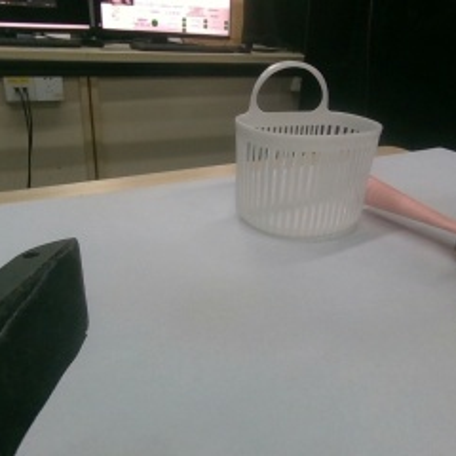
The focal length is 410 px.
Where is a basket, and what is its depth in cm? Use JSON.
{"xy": [308, 149], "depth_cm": 32.5}
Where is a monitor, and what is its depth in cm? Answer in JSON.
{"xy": [151, 19], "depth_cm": 170.5}
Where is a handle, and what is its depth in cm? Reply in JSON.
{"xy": [282, 65], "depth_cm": 37.9}
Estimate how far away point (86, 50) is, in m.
1.35
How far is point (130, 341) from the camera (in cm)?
23.9
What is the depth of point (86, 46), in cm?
148.6
